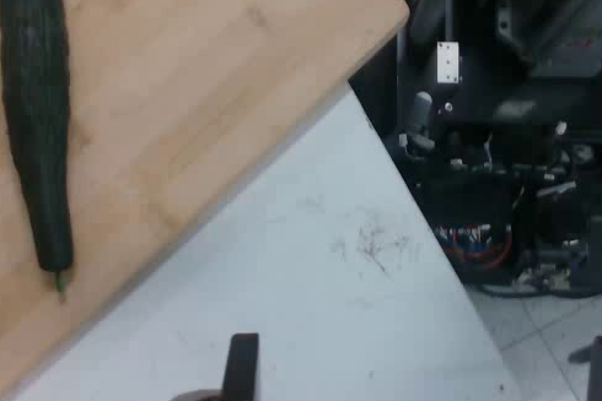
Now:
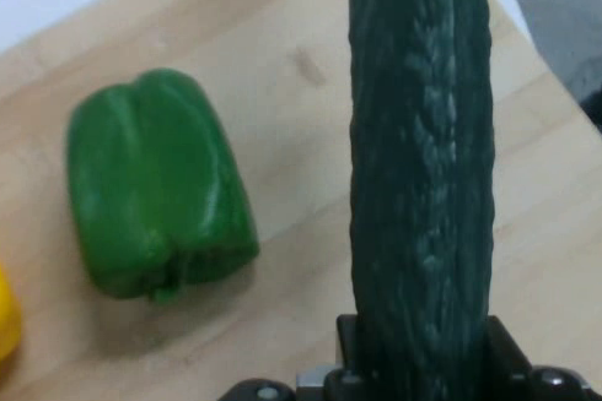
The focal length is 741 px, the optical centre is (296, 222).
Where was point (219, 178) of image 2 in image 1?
out of view
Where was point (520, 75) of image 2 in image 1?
out of view
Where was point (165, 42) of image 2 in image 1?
out of view
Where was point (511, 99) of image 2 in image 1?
out of view
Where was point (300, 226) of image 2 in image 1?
out of view
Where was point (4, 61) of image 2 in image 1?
out of view
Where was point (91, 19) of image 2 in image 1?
out of view
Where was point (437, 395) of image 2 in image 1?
out of view
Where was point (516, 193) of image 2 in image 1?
out of view
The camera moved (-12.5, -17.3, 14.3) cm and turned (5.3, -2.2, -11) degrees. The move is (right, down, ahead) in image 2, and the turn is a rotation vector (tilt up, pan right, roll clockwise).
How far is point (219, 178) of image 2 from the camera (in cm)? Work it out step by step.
In image 1: out of view, so can't triangulate
Depth by eye ≈ 27.0 cm
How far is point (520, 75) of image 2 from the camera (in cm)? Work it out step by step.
In image 1: out of view, so can't triangulate
Depth by eye ≈ 34.2 cm
